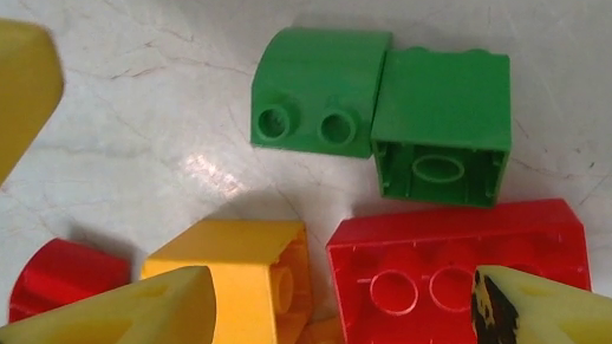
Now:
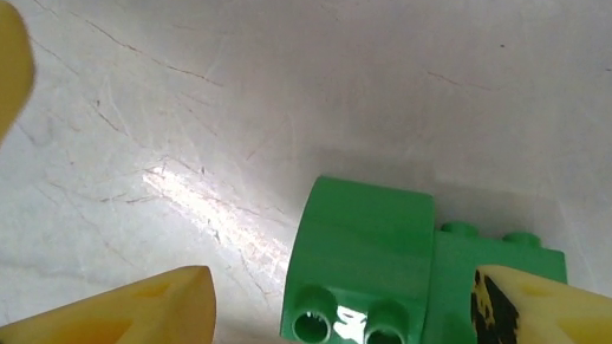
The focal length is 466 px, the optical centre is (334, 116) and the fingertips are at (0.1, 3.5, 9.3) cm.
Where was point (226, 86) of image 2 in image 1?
out of view
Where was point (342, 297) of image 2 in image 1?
[299, 97]
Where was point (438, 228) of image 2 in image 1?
[393, 49]
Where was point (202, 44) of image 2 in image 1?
out of view
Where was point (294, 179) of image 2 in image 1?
[269, 33]
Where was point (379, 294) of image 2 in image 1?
[332, 90]
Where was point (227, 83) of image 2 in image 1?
out of view
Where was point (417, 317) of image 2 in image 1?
[367, 105]
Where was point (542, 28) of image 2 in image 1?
out of view
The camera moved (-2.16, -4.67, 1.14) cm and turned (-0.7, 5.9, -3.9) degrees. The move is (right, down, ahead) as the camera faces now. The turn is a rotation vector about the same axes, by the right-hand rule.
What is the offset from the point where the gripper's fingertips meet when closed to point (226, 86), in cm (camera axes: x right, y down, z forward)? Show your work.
Same point in image 1: out of view, so can't triangulate
Depth by eye ≈ 12.9 cm
Right of the camera = (x − centre x) × depth ÷ focal length = (226 − 334) × 12.9 ÷ 466 = -3.0 cm
Down from the camera = (y − centre y) × depth ÷ focal length = (86 − 116) × 12.9 ÷ 466 = -0.8 cm
Offset = (right, down, depth) − fingertips = (-3.0, -0.8, 12.9) − (0.1, 3.5, 9.3) = (-3.1, -4.3, 3.6) cm
If I closed now, would that point be between the fingertips? no
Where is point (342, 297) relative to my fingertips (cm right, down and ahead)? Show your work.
Same point in image 1: (299, 97)
Lens distortion: small
Without the rotation = (299, 97) rotated by (0.7, -5.9, 3.9) degrees = (252, 87)
Shift in y = 87 − 297 = -210 px
Pixels from centre = 87 − 116 = -29 px
Depth = (focal length × move down − pixels from centre × move ahead) ÷ shift = (466 × (-4.67) − (-29) × 1.14) ÷ (-210) = (-2176.22 − (-33.06)) ÷ (-210) = -2143.16 ÷ (-210) = 10.2 cm
Right of the camera = (x − centre x) × depth ÷ focal length = (342 − 334) × 10.2 ÷ 466 = 0.2 cm
Down from the camera = (y − centre y) × depth ÷ focal length = (297 − 116) × 10.2 ÷ 466 = 4.0 cm
Offset = (right, down, depth) − fingertips = (0.2, 4.0, 10.2) − (0.1, 3.5, 9.3) = (0.1, 0.5, 0.9) cm
If I closed now, would that point be between the fingertips? maybe
